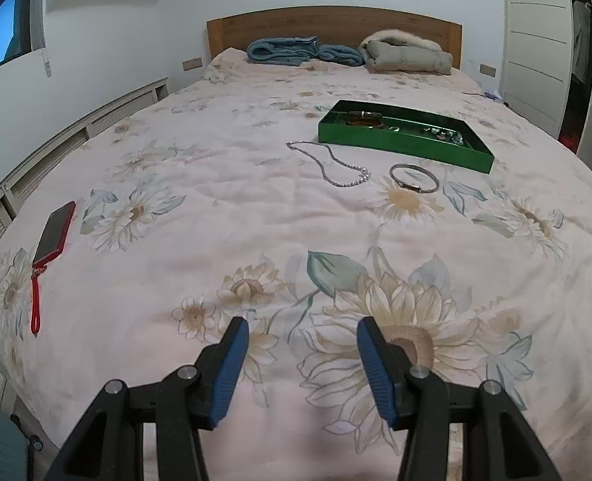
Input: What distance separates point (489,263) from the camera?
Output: Depth: 20.2 centimeters.
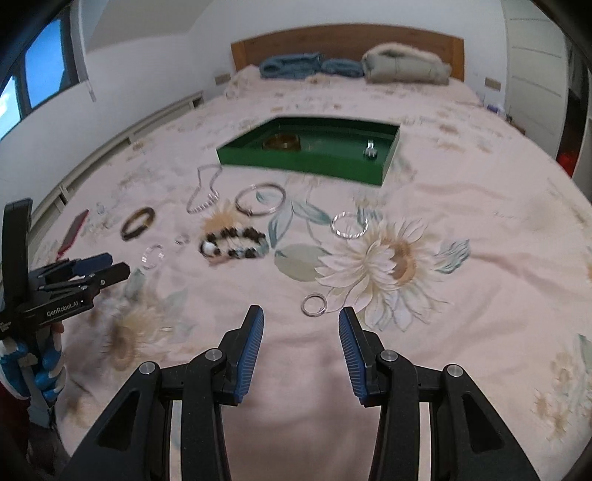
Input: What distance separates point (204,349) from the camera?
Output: Depth: 16.6 centimeters.
